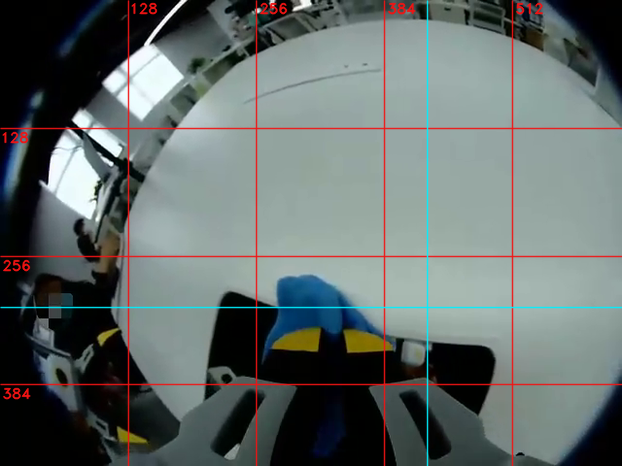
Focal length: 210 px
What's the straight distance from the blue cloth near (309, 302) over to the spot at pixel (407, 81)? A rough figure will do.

311 millimetres or so.

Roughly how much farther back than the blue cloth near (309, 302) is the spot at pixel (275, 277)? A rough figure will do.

Close to 55 millimetres.

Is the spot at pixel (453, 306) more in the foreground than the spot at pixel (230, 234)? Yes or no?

yes

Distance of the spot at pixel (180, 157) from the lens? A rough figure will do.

387 millimetres.

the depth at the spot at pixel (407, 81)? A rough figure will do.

Maybe 215 millimetres.

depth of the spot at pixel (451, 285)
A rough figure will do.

Depth: 121 millimetres.

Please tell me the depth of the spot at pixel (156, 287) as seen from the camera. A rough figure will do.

239 millimetres from the camera.

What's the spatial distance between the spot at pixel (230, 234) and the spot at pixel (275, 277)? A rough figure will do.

Looks like 82 millimetres.

